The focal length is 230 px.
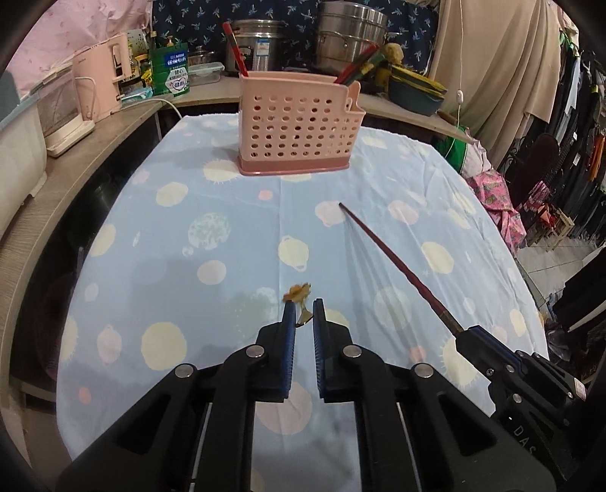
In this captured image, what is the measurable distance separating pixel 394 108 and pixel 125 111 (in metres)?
0.842

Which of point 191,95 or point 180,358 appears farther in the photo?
point 191,95

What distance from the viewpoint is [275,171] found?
333 mm

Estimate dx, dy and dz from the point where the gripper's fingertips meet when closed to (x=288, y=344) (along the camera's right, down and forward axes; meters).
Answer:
(-0.006, 0.005, -0.042)

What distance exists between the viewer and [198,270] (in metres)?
0.219

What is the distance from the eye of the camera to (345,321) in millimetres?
210

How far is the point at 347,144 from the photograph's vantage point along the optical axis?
348 millimetres

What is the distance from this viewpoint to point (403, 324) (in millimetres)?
212

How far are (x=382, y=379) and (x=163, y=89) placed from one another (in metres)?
0.820

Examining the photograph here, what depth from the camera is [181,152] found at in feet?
1.130

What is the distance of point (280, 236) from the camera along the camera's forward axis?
0.261 meters

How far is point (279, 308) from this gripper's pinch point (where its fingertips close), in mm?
85

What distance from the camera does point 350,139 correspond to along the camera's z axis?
339 millimetres

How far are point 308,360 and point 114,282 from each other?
219 millimetres

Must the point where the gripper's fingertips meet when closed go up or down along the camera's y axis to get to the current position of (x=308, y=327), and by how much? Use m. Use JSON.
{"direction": "down", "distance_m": 0.039}

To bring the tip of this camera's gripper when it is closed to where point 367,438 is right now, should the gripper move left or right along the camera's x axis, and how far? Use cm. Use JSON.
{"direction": "right", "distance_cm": 1.6}

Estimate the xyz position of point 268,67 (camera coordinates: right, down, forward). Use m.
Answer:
(-0.139, -0.701, 0.711)

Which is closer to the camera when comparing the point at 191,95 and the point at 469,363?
the point at 469,363

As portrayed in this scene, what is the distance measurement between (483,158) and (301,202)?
108.6 centimetres

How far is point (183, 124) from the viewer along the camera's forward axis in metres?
0.423

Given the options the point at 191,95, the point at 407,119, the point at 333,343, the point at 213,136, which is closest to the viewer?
the point at 333,343

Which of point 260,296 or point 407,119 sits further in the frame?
point 407,119

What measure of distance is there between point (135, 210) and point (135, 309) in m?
0.145

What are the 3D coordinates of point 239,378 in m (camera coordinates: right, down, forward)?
(-0.020, 0.042, 0.063)

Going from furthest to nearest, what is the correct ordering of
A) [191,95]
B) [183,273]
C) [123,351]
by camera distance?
[191,95]
[183,273]
[123,351]

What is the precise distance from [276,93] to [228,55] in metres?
0.744

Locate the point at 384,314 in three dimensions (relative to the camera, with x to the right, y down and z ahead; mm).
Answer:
(81, 69, 218)
